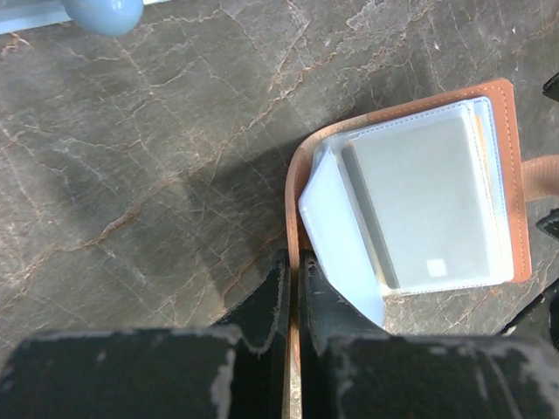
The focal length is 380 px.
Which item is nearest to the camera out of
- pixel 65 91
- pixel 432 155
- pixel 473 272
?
pixel 65 91

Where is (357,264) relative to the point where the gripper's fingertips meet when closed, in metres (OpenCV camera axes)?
(0.029, 0.006, 0.018)

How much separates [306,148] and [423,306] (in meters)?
0.14

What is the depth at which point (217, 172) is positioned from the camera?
15.7 centimetres

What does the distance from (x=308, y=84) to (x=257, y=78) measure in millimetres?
25

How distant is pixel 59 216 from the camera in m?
0.13

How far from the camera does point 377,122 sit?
0.549 feet

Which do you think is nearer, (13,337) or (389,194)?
(13,337)

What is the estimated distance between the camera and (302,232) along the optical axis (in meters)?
0.14

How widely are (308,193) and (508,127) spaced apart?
0.299ft

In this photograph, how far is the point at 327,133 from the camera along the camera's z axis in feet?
0.57

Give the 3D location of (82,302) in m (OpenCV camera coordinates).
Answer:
(-0.072, 0.034, 0.143)

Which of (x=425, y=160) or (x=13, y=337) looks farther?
(x=425, y=160)

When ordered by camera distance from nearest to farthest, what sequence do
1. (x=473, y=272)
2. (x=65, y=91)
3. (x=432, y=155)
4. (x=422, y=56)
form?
(x=65, y=91), (x=432, y=155), (x=473, y=272), (x=422, y=56)

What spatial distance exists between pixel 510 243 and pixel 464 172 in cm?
4.4

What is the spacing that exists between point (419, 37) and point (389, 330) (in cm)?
16.7

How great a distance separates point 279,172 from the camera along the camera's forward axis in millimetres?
170

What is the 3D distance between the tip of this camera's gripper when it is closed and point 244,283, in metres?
0.04

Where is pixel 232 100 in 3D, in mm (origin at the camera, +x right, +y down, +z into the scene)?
(-19, -44, 154)

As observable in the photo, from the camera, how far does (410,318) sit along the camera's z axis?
23.3cm

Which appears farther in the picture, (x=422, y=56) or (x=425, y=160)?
(x=422, y=56)

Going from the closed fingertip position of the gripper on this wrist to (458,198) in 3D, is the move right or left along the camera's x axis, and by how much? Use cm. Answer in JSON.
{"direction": "right", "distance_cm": 7.2}

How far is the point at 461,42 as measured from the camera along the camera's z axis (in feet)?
0.68

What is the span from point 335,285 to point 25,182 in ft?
0.36

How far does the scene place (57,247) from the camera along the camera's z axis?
135mm

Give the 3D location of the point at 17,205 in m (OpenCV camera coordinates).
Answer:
(-0.086, -0.001, 0.128)

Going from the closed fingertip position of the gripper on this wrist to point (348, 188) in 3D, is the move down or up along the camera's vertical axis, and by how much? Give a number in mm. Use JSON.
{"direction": "up", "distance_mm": 29}
